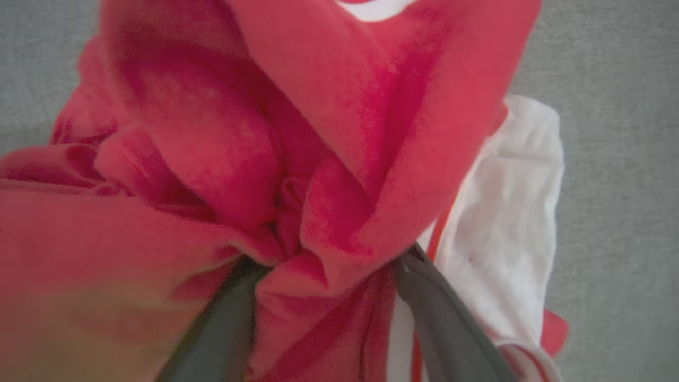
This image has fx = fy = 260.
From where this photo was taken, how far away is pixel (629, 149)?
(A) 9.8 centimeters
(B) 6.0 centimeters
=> A
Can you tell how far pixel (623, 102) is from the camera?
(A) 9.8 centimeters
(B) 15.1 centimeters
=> A
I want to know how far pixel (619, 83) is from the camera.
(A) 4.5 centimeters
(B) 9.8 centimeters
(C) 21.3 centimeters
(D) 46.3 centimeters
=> B
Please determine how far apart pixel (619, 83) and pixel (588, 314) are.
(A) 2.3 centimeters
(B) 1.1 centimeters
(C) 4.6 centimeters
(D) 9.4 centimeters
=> D
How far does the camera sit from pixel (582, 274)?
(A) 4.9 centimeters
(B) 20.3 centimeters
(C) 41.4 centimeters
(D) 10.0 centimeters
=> D
